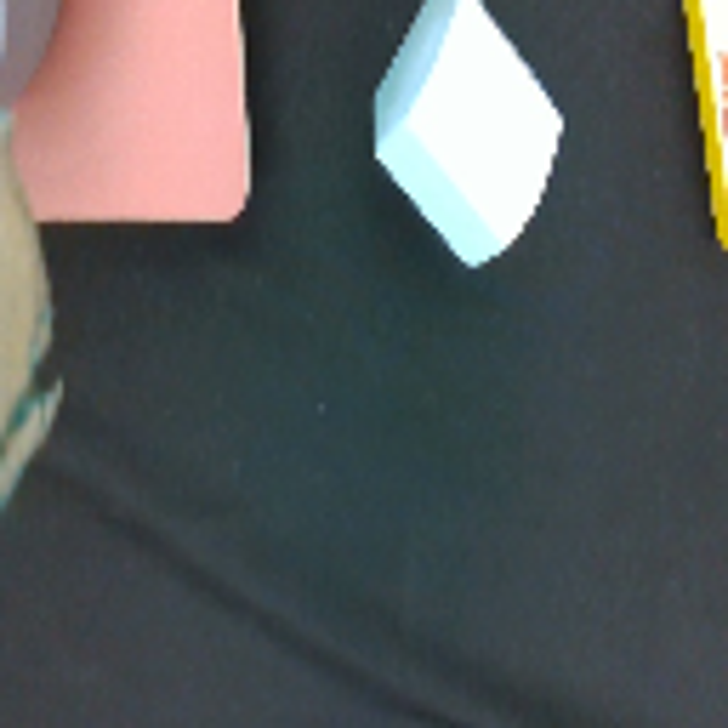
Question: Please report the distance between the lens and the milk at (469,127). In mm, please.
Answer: 238

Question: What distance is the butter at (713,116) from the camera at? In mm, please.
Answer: 299

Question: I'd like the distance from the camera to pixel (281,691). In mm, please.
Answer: 404

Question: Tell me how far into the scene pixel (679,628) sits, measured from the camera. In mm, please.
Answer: 394

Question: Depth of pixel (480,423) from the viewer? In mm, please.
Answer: 352

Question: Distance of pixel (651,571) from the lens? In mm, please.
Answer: 382

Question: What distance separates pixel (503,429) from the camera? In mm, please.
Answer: 354

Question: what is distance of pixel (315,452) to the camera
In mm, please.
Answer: 356

